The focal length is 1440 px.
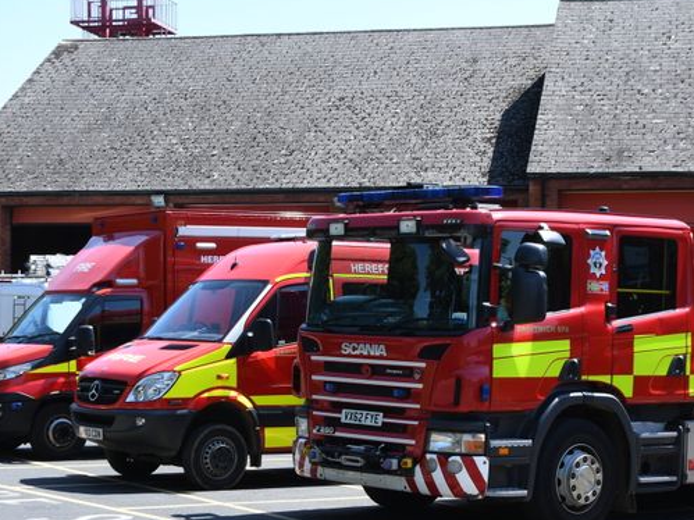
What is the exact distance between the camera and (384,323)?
11825 millimetres

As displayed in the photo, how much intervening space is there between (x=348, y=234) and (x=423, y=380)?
5.51ft

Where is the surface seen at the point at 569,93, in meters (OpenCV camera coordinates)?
(5.31, -3.96, 34.35)

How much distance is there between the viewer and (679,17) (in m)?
36.7

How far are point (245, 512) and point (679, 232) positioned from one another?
465cm

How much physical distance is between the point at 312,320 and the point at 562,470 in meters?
2.54

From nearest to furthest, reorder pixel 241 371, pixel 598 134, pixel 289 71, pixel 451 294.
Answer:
pixel 451 294 < pixel 241 371 < pixel 598 134 < pixel 289 71

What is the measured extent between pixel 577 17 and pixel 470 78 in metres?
3.20

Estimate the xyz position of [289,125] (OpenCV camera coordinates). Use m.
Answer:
(-1.47, -3.47, 37.62)

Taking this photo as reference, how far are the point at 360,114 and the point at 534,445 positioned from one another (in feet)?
87.1

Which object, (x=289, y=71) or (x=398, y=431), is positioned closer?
(x=398, y=431)

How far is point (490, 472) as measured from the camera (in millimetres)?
11155

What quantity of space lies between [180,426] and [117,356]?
132cm

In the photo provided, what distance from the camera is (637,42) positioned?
3589cm

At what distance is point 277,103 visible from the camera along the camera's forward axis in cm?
3872

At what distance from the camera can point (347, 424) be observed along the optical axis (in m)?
12.0

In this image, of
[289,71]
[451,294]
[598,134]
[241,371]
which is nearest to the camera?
[451,294]

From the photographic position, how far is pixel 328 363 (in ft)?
40.0

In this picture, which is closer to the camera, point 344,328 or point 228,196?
point 344,328

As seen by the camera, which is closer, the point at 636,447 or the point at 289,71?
the point at 636,447

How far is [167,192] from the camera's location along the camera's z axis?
36237mm

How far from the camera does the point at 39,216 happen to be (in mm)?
37790

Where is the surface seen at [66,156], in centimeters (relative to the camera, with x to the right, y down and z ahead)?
(-733, -270, 3821)
